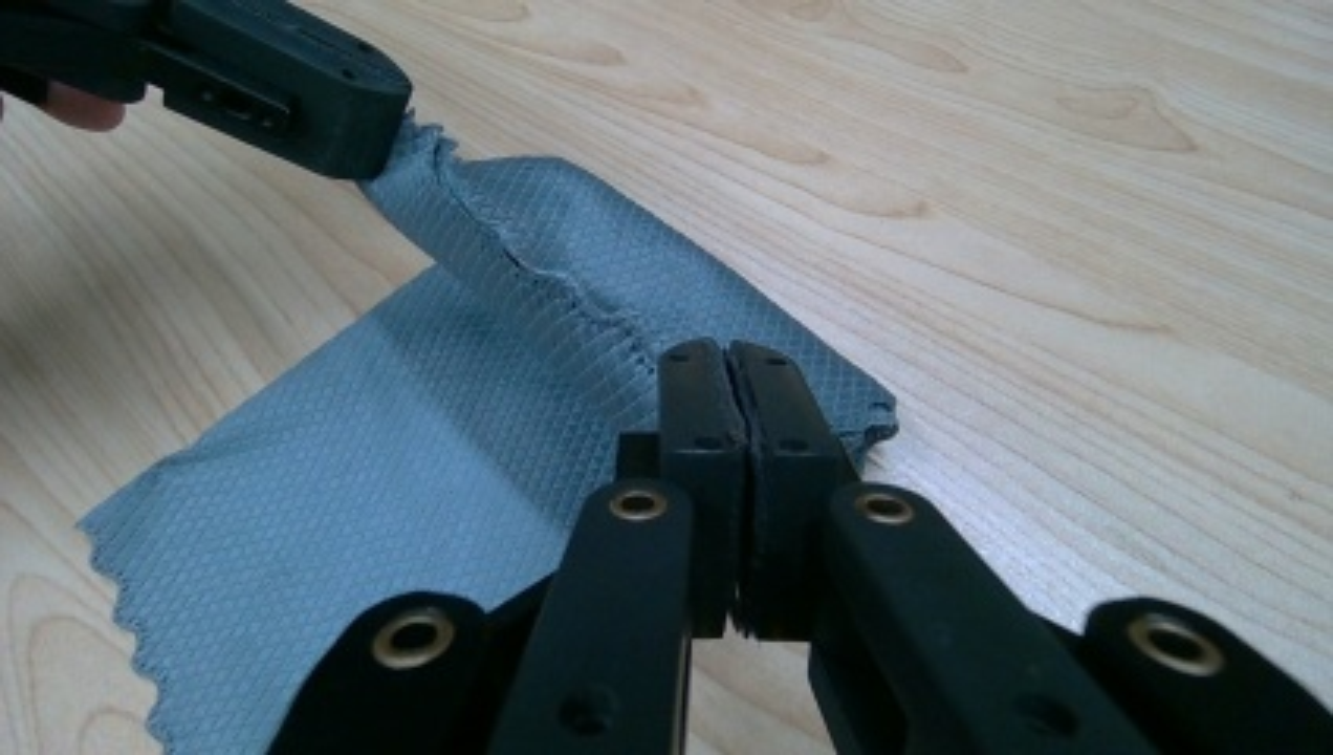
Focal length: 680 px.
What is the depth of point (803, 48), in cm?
22.6
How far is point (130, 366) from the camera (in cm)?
19.3
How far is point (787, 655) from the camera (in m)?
0.136
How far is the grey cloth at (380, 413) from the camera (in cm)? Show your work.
Physical span ~ 16.3 cm
Opposite edges: (96, 555), (705, 253)
Span in the image = sqrt((705 - 96)**2 + (555 - 253)**2) = 680 px
Distance = focal length * physical span / span in the image = 680 * 16.3 / 680 = 16.3 cm
